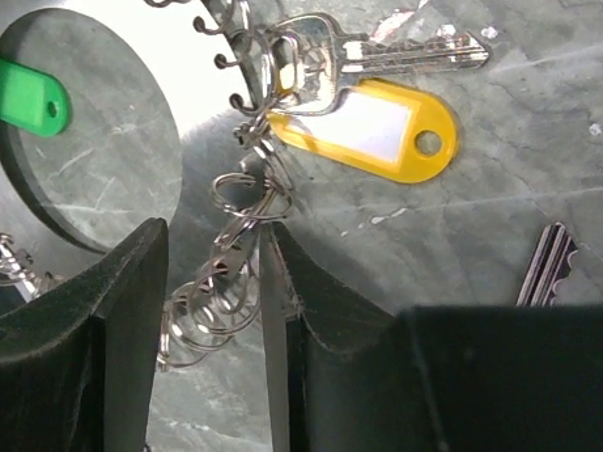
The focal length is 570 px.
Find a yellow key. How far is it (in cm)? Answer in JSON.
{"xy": [369, 135], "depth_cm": 13.8}
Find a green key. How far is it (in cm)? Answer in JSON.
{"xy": [26, 93], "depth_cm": 20.2}
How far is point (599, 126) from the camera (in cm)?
11.4
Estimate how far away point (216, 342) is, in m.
0.193
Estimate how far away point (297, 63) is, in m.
0.145
